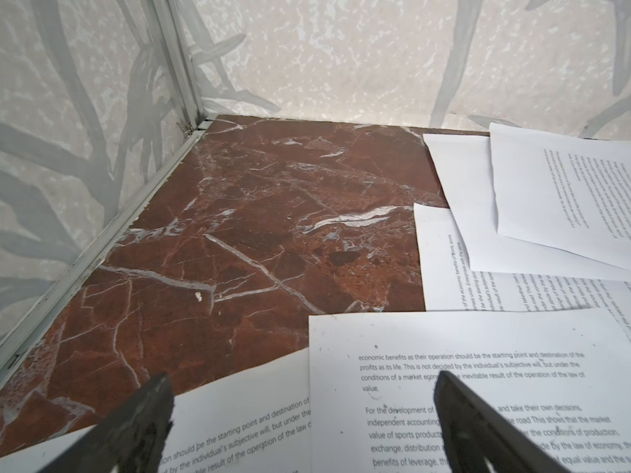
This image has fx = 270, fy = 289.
Q: Tell me the sideways distance I'd have to cover to line up with the sheet located at <590, 198>. No need to be exact.
A: 30 centimeters right
Q: Checking: how far is the sheet located at <590, 198> from my camera right now? No need to be exact.
A: 27 centimeters
